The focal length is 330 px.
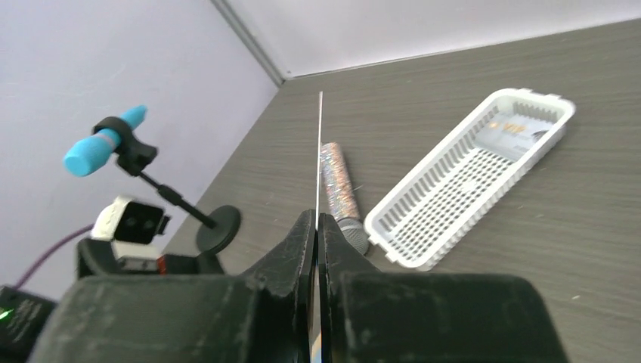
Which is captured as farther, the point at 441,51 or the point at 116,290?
the point at 441,51

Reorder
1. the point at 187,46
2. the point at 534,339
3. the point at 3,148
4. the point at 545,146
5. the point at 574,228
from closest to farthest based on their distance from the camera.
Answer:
the point at 534,339
the point at 574,228
the point at 545,146
the point at 3,148
the point at 187,46

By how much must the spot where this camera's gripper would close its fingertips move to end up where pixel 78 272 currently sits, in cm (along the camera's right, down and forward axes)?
(-17.4, 4.8, 8.4)

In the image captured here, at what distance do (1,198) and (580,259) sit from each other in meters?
0.856

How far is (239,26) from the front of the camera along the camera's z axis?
85.7cm

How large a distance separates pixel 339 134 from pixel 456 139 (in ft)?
0.836

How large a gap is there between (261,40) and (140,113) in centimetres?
42.8

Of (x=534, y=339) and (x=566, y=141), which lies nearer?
(x=534, y=339)

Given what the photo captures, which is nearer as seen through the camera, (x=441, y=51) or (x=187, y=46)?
(x=441, y=51)

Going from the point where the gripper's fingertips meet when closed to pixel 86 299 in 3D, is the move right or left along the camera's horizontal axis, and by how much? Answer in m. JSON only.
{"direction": "left", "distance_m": 0.021}

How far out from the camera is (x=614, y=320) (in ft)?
0.894

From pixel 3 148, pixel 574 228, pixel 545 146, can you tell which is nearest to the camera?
pixel 574 228

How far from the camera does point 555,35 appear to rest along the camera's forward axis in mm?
496

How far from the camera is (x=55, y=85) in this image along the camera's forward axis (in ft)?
1.993

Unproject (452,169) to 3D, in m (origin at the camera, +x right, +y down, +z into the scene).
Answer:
(0.178, -0.019, 0.447)

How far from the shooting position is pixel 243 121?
914 mm

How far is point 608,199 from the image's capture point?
32.8 cm

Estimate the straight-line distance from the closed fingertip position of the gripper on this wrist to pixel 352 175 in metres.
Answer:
0.406

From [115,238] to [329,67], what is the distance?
2.279 feet

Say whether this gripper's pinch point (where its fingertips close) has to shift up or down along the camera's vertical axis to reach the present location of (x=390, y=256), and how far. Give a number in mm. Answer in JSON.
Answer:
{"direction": "down", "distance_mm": 68}

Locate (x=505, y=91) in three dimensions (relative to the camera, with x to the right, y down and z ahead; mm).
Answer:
(244, -121, 433)

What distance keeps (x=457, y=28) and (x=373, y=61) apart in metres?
0.215

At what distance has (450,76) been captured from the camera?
571 millimetres

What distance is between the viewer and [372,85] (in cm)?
68.7

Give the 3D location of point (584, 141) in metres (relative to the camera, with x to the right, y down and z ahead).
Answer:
(0.306, -0.049, 0.377)

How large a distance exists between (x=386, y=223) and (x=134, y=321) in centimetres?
42.0

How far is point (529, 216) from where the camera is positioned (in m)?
0.359
